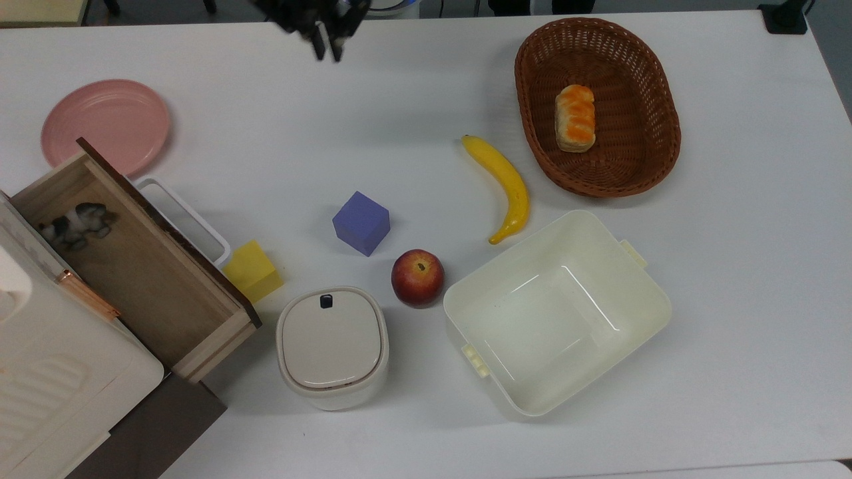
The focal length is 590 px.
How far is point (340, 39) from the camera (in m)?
0.650
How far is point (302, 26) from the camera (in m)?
0.635
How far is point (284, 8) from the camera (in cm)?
64.1
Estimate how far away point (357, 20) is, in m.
0.614
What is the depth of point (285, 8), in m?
0.641
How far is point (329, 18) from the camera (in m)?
0.611
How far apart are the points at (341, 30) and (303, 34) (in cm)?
4.2
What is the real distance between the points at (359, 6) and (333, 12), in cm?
3.9
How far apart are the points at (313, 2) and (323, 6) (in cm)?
1.0
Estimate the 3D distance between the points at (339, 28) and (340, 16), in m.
0.013
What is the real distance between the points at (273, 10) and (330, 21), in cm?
6.2
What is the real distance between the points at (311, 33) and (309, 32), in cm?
0.9
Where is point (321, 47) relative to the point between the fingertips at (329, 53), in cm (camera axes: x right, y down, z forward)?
-0.8, -0.5, -0.6
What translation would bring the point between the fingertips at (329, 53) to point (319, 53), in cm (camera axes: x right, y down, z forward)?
-1.0, 0.3, -1.1
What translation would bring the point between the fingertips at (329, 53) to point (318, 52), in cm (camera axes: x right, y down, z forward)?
-1.1, 0.4, -1.4
